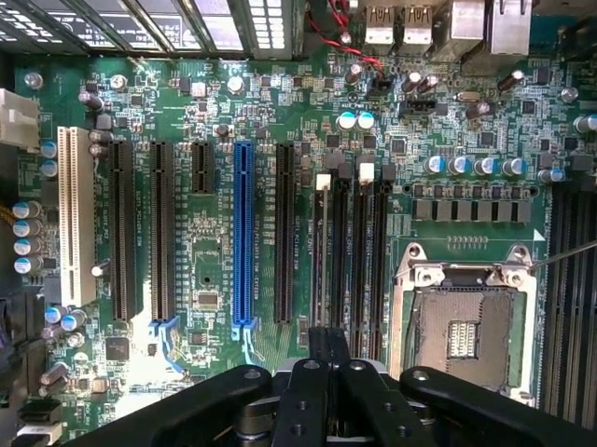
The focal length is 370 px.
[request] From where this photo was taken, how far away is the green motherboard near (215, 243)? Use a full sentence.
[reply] Along the camera's viewing axis, the green motherboard near (215, 243) is 0.189 meters out.
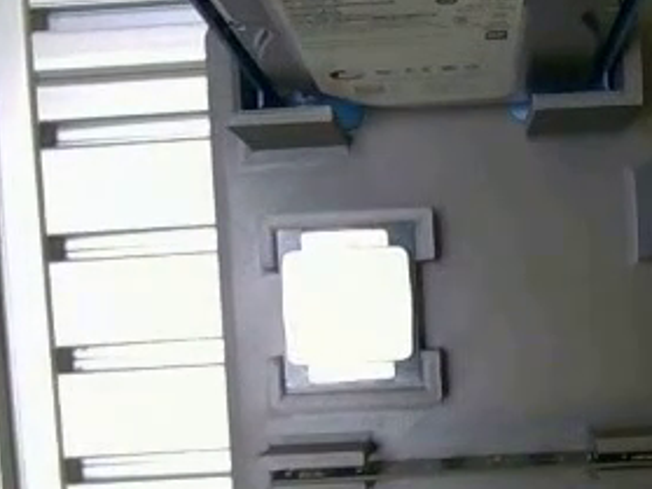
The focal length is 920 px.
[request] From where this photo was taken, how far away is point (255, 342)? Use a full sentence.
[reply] Along the camera's viewing axis, point (255, 342) is 0.322 meters out.
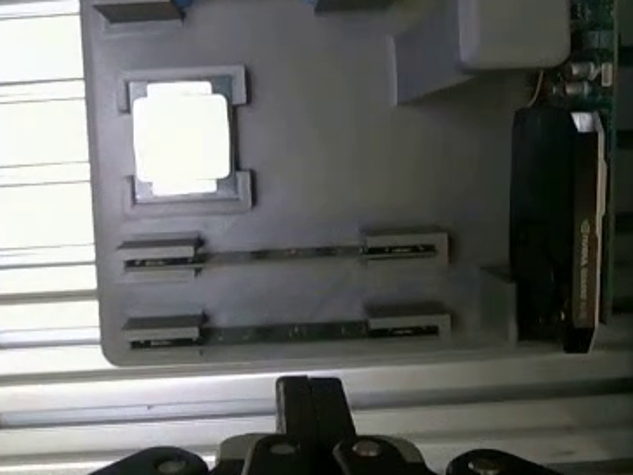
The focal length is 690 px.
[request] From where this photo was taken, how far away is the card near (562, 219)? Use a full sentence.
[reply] Along the camera's viewing axis, the card near (562, 219) is 0.260 meters out.
